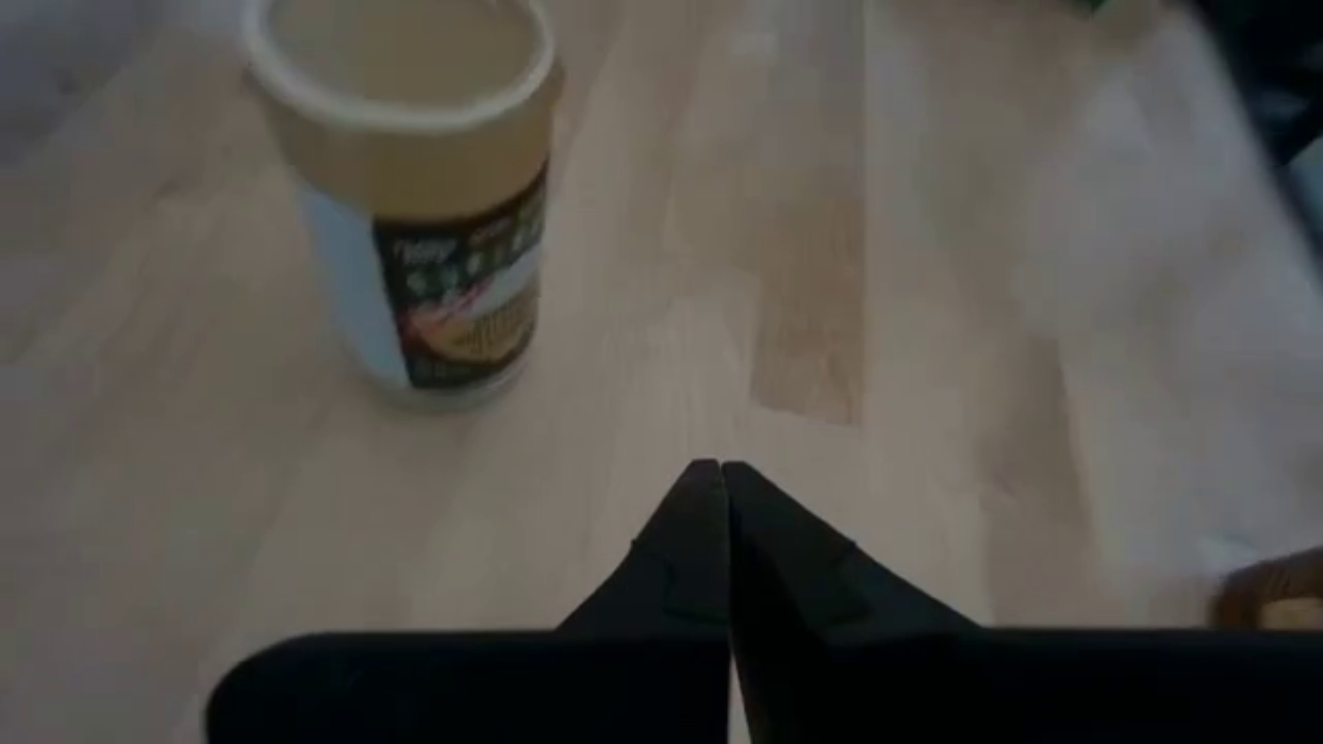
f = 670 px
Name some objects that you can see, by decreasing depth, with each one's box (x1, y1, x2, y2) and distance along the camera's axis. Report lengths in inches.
brown object: [1209, 548, 1323, 630]; 8.1 in
paper cup: [244, 0, 562, 401]; 4.9 in

